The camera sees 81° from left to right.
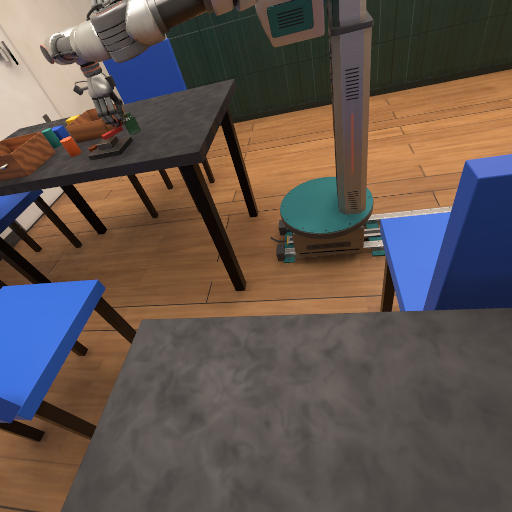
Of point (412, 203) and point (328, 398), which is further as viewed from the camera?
point (412, 203)

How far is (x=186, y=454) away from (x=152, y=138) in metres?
1.047

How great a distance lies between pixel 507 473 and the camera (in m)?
0.276

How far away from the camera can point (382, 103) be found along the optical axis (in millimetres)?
2584

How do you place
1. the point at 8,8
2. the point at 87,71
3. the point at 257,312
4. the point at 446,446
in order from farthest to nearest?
1. the point at 8,8
2. the point at 257,312
3. the point at 87,71
4. the point at 446,446

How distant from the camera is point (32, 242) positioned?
2148 mm

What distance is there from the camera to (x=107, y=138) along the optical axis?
3.513ft

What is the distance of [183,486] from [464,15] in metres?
3.300

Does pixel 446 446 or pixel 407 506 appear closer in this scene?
pixel 407 506

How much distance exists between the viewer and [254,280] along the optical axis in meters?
1.526

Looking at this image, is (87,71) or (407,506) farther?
(87,71)

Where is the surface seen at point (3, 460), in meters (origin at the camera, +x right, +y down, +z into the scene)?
(-0.995, 0.806, 1.179)

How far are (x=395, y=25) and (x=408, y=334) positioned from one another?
2.901m

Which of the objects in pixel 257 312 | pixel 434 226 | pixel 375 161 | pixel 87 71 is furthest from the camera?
pixel 375 161

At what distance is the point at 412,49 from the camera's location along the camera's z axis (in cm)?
246.2

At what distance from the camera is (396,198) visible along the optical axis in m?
1.706

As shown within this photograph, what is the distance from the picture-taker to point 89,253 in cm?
203.5

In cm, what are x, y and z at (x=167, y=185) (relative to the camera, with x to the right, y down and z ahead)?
(-70.1, -55.8, 237.1)

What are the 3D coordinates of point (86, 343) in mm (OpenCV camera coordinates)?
(-846, 437, 1494)

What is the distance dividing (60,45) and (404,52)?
2669 millimetres

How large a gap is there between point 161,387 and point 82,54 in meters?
0.833

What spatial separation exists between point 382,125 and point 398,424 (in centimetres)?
247.0

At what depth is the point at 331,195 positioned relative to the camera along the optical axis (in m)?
1.455
